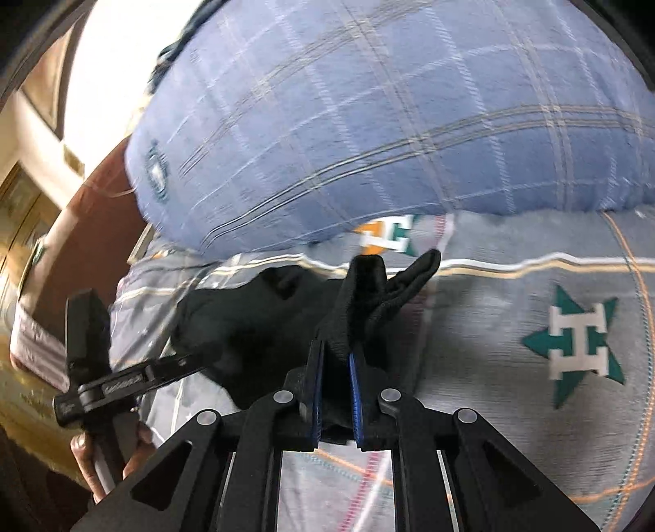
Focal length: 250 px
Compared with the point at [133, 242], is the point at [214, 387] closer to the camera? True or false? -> True
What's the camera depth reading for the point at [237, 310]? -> 12.8 in
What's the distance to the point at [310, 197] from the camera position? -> 13.5 in
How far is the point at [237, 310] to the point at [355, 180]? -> 9.1 in
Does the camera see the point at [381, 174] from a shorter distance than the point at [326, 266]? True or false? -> True
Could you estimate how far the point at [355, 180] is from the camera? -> 11.7 in
